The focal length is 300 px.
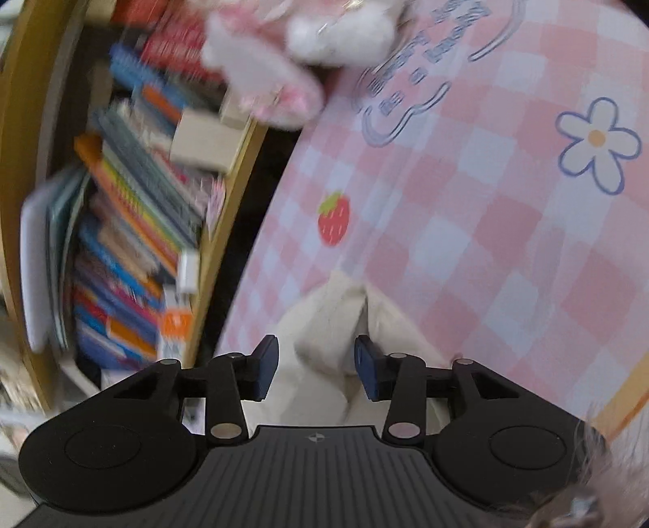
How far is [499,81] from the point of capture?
0.120 m

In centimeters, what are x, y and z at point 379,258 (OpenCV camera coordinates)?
(4.2, -0.7, 19.1)

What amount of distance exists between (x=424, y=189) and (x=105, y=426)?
181mm

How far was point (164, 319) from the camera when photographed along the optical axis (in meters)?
0.417

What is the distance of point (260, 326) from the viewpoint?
0.311m

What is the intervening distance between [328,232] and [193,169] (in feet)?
0.655

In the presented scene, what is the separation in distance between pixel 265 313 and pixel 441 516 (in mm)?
285

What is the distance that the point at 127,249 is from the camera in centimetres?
35.7

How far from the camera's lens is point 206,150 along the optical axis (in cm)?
28.6

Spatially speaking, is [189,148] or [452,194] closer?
[452,194]

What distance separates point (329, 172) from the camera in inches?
9.81

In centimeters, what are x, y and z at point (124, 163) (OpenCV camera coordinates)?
(-22.6, -12.7, 29.4)

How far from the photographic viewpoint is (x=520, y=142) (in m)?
0.113

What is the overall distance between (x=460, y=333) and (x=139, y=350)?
0.500 meters

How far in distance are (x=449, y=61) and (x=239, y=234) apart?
0.916ft

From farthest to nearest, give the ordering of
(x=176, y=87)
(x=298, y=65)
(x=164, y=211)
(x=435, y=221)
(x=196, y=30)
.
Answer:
(x=164, y=211)
(x=176, y=87)
(x=196, y=30)
(x=298, y=65)
(x=435, y=221)

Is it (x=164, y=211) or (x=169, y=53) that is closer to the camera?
(x=169, y=53)

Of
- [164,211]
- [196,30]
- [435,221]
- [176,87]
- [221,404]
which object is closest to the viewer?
[221,404]

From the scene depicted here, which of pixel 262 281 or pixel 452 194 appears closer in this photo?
pixel 452 194

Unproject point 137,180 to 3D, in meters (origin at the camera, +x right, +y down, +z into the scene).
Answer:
(-0.214, -0.109, 0.313)

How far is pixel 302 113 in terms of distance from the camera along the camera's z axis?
0.758 feet

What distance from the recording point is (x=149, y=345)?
45.8 centimetres

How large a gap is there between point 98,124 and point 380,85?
0.337 m
